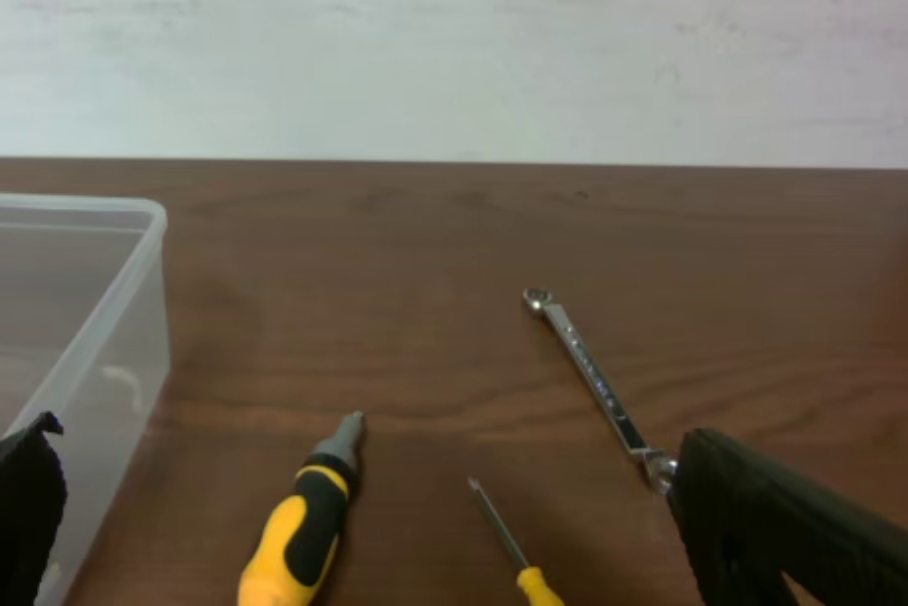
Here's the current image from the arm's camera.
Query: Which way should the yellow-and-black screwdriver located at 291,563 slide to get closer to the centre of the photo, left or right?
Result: Right
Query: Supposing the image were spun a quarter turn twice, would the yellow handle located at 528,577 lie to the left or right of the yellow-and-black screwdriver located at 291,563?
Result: Left
